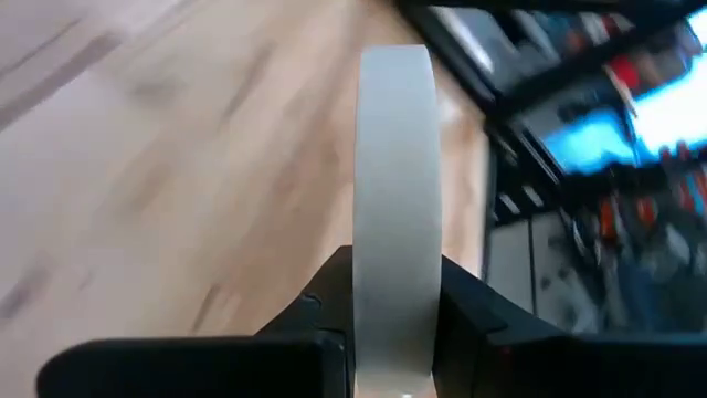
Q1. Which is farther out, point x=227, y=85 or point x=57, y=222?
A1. Point x=227, y=85.

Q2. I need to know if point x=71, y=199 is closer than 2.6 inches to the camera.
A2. No.

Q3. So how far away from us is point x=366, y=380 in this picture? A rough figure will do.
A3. 3 inches.

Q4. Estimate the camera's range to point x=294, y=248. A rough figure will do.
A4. 9 inches.

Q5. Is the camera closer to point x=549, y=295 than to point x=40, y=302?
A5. No.

